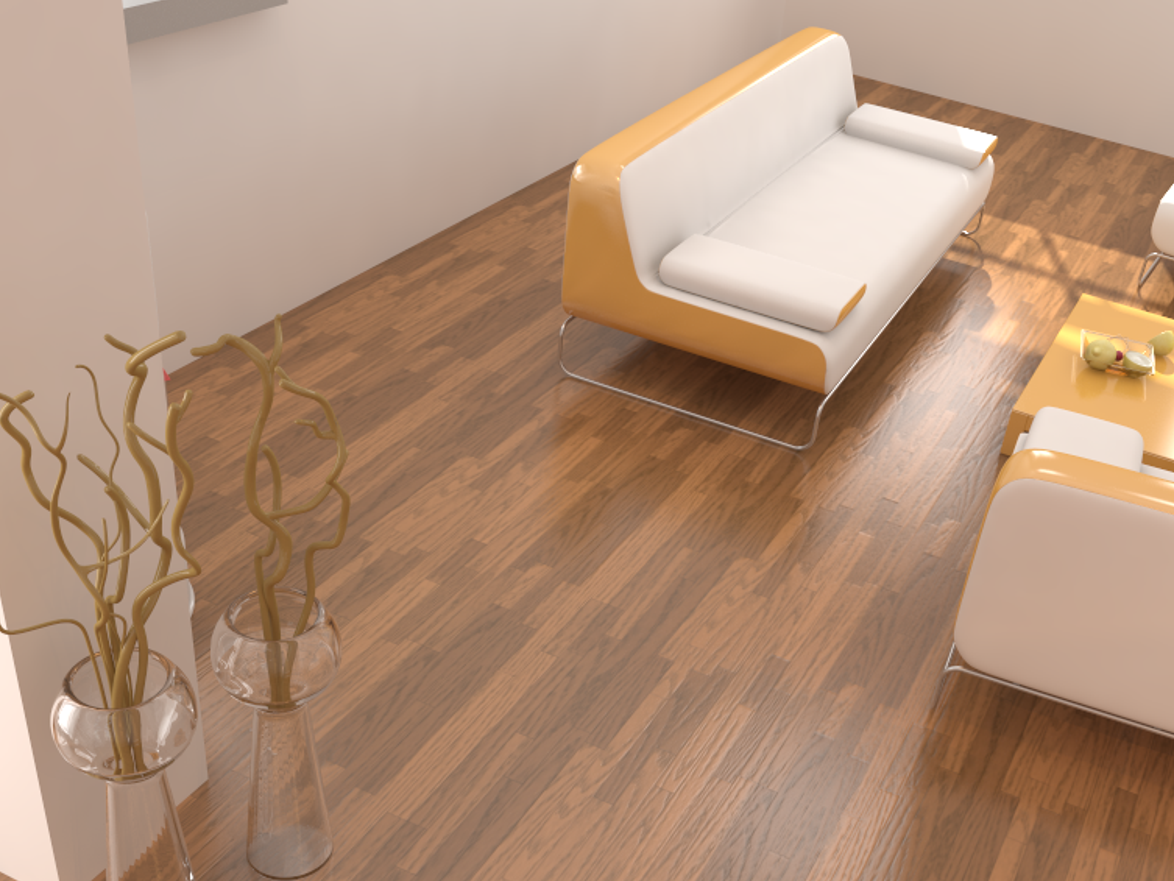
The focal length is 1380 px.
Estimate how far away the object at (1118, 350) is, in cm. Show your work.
Endpoints: (1080, 347), (1155, 361)
Actual span ≈ 23.7 cm
Span in the image = √((1155 − 1080)² + (361 − 347)²) = 76 px
Distance from the camera = focal length × actual span / span in the image = 1380 × 23.7 / 76 = 430.3 cm
